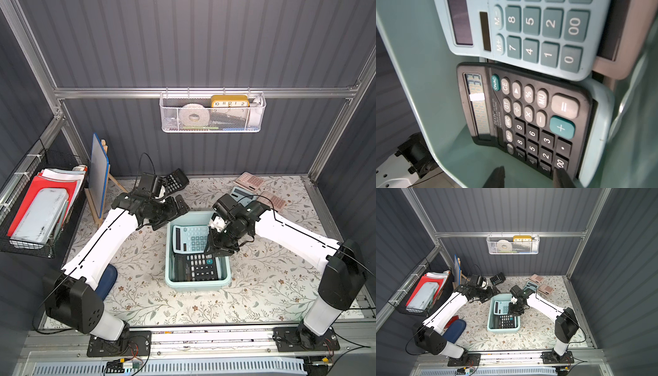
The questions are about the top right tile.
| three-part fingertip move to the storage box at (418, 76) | left: 12 centimetres, up: 3 centimetres and forward: 8 centimetres |
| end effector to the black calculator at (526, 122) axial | 7 centimetres |
